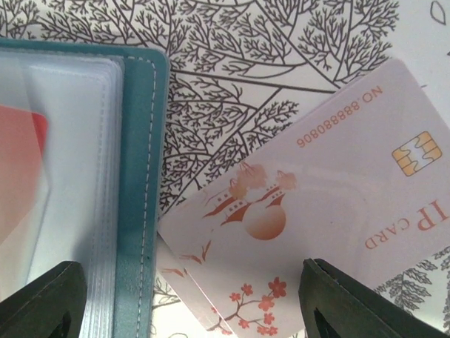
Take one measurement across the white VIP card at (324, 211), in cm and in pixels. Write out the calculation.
Real size ~ 5.5 cm
Edges: (274, 138), (376, 286)
Size in the image = sqrt((376 - 274)**2 + (286 - 138)**2) = 180 px
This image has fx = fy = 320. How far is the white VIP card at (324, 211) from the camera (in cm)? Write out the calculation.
Distance from the camera = focal length * real size / size in the image = 320 * 5.5 / 180 = 9.8 cm
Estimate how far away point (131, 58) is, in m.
0.09
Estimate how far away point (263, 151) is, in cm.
9.5
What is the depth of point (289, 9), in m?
0.09
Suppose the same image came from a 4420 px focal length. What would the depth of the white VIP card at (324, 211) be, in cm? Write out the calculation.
Distance from the camera = focal length * real size / size in the image = 4420 * 5.5 / 180 = 135.1 cm
